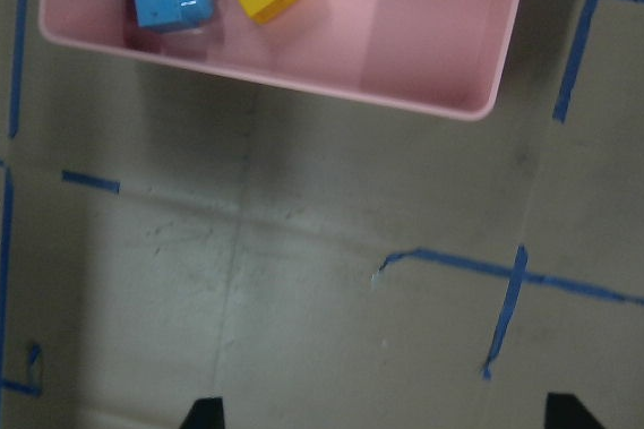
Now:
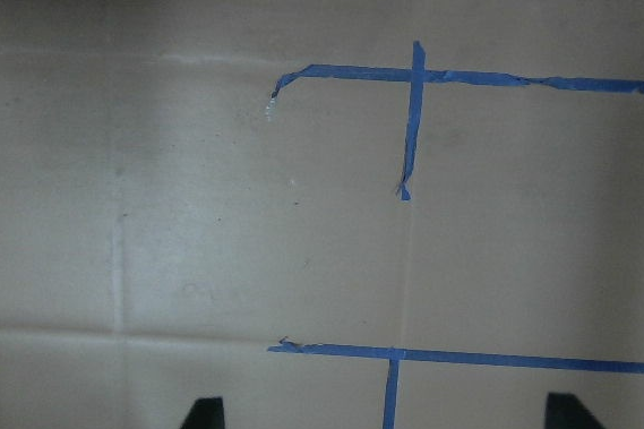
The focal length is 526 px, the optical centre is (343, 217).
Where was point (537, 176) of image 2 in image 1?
[616, 382]
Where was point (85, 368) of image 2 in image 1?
out of view
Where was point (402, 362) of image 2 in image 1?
out of view
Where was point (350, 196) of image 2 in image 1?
[435, 366]
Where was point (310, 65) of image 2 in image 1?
[419, 248]
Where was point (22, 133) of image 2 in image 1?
[156, 259]
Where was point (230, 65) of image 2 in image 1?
[346, 236]
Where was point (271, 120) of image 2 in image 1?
[374, 289]
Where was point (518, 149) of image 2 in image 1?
[602, 356]
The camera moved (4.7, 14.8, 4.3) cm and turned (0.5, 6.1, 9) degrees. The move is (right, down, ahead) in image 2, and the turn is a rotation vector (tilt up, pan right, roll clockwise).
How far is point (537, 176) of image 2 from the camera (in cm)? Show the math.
Match in image 1: (616, 382)
Lens distortion: small
Corrected for the turn = (616, 382) rotated by (-0.5, -6.1, -9) degrees = (570, 340)
Parallax in y = 340 - 176 = 164 px
Pixels from centre = 340 - 217 = 123 px
Depth = (focal length * move down - pixels from centre * move ahead) / parallax = (526 * 14.8 - 123 * 4.3) / 164 = (7784.8 - 528.9) / 164 = 7255.9 / 164 = 44.2 cm
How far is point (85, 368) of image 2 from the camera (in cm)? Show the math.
Match in image 1: out of view, so can't triangulate
Depth by eye ~ 47.9 cm
